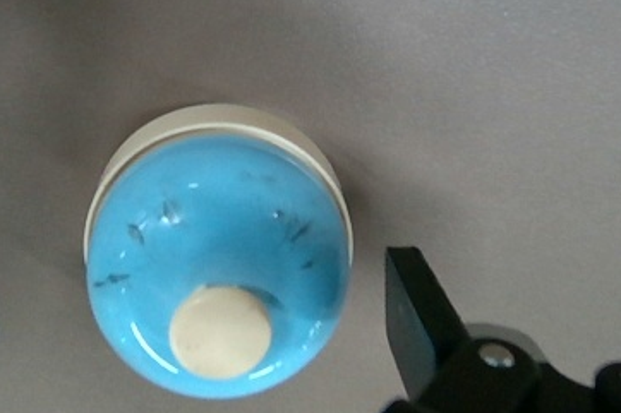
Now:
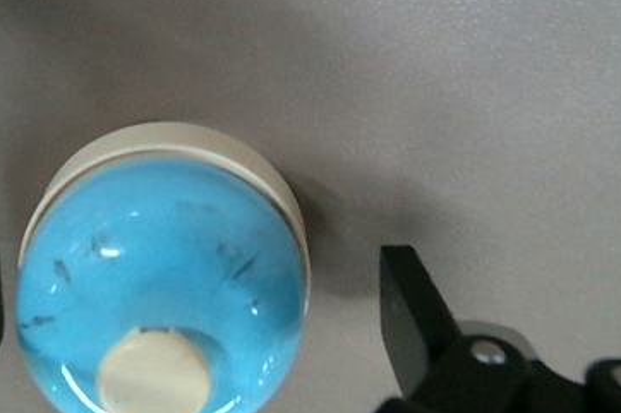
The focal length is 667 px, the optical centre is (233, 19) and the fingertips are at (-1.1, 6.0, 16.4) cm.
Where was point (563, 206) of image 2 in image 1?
[576, 191]
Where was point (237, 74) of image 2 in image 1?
[286, 61]
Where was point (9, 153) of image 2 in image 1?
[73, 130]
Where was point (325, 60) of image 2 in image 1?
[366, 49]
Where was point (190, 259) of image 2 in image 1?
[252, 223]
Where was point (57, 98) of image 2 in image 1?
[118, 81]
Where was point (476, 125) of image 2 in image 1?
[502, 111]
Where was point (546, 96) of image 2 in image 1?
[568, 84]
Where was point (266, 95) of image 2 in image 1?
[312, 81]
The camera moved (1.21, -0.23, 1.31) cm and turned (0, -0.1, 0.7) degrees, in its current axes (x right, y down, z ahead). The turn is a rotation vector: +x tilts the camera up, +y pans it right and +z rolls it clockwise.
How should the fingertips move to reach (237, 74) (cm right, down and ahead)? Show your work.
In image 1: (286, 61)
Lens distortion: small
With the camera's turn undone = (286, 61) rotated by (0, 0.1, -0.7) degrees = (288, 60)
Shift in x = 288 - 237 = 51 px
Pixels from centre = 288 - 233 = 55 px
Depth = (focal length × move right - pixels from centre × move ahead) / shift = (667 × 1.21 - 55 × 1.31) / 51 = (807.07 - 72.05) / 51 = 735.02 / 51 = 14.4 cm
Right of the camera = (x - centre x) × depth / focal length = (237 - 233) × 14.4 / 667 = 0.1 cm
Down from the camera = (y - centre y) × depth / focal length = (74 - 19) × 14.4 / 667 = 1.2 cm
Offset = (right, down, depth) - fingertips = (0.1, 1.2, 14.4) - (-1.1, 6.0, 16.4) = (1.2, -4.8, -2.0) cm
Between the fingers? no
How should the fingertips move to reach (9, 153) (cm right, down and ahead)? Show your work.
In image 1: (73, 130)
Lens distortion: small
With the camera's turn undone = (73, 130) rotated by (0, 0.1, -0.7) degrees = (76, 132)
Shift in x = 76 - 9 = 67 px
Pixels from centre = 76 - 233 = -157 px
Depth = (focal length × move right - pixels from centre × move ahead) / shift = (667 × 1.21 - (-157) × 1.31) / 67 = (807.07 - (-205.67)) / 67 = 1012.74 / 67 = 15.1 cm
Right of the camera = (x - centre x) × depth / focal length = (9 - 233) × 15.1 / 667 = -5.1 cm
Down from the camera = (y - centre y) × depth / focal length = (153 - 19) × 15.1 / 667 = 3.0 cm
Offset = (right, down, depth) - fingertips = (-5.1, 3.0, 15.1) - (-1.1, 6.0, 16.4) = (-4.0, -3.0, -1.3) cm
Between the fingers? no
